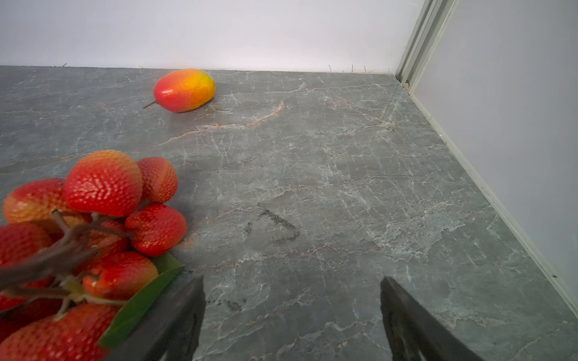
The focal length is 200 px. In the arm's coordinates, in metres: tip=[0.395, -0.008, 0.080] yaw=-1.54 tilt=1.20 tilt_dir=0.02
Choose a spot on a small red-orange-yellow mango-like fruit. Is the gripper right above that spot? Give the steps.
Small red-orange-yellow mango-like fruit: at (185, 88)
Going straight down, the gripper lands at: (287, 317)
Offset right in the image ≈ -0.133 m
Offset up in the image ≈ 0.224 m
Image right, in the arm's axes = (cos(yaw), sin(yaw)) = (cos(-1.54), sin(-1.54)) = (0.031, -1.000)
Image up, in the arm's axes = (-sin(yaw), cos(yaw)) = (1.000, 0.031)
Move = offset right × image right + offset up × image up = -0.133 × (0.031, -1.000) + 0.224 × (1.000, 0.031) = (0.220, 0.140) m
Target = tip + move = (0.395, -0.008) + (0.220, 0.140) = (0.615, 0.132) m
Distance to move = √(0.220² + 0.140²) = 0.261 m
Lined up (within 0.02 m)? 0.261 ≥ 0.02, so no
